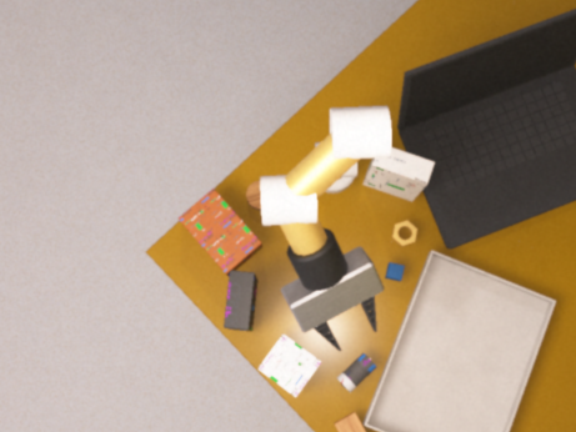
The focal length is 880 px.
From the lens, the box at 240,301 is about 4 feet away.
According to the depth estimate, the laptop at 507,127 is 5 feet from the camera.
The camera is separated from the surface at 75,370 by 8 feet.
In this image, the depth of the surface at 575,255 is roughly 5 feet.
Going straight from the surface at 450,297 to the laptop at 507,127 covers 1 foot.
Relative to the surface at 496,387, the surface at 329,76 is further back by 3 feet.
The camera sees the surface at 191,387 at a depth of 8 feet.
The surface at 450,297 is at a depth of 5 feet.
